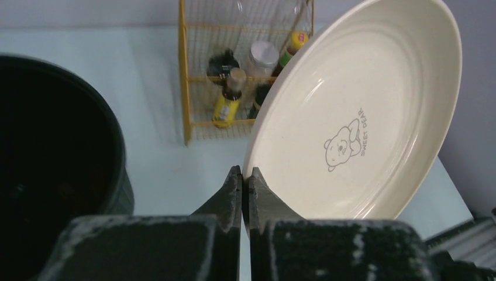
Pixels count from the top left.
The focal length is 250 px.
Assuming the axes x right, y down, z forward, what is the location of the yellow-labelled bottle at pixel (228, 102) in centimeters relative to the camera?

[-4.0, -7.1, 46.6]

